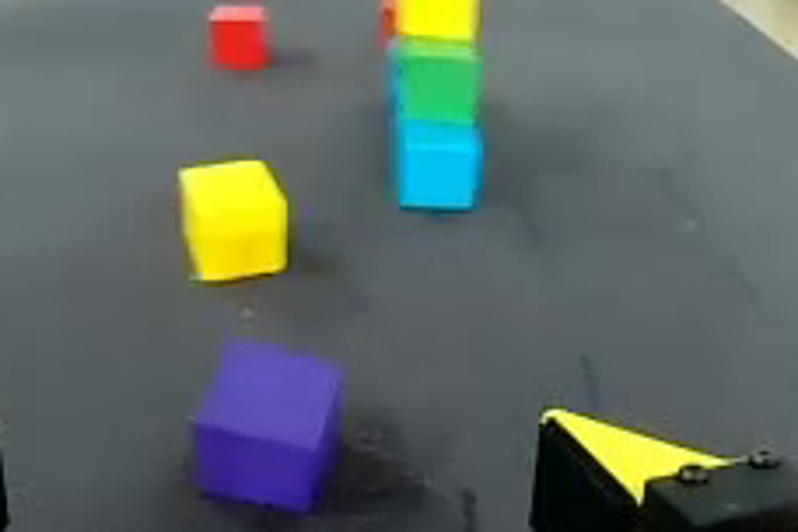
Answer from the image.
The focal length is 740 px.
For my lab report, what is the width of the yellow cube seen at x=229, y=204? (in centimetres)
3.4 cm, roughly.
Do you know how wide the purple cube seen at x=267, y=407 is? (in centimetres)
About 3.2 cm, judging by the image.
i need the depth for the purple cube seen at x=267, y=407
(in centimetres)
The purple cube seen at x=267, y=407 sits about 17.0 cm away.
